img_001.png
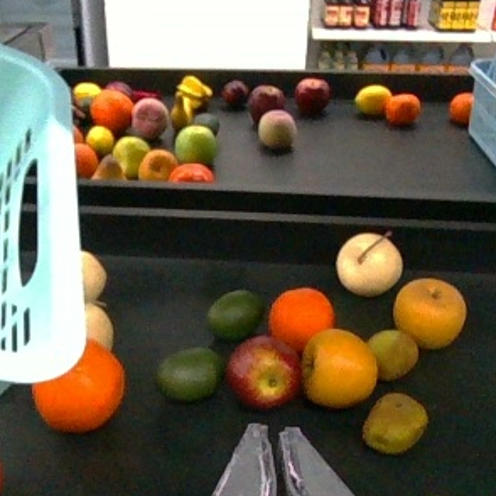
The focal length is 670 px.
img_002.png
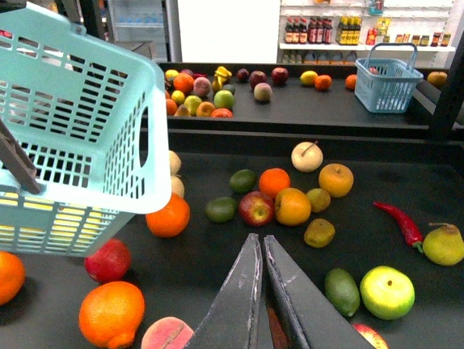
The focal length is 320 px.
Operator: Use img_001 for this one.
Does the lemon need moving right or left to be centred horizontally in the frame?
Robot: Left.
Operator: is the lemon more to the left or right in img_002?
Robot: Right.
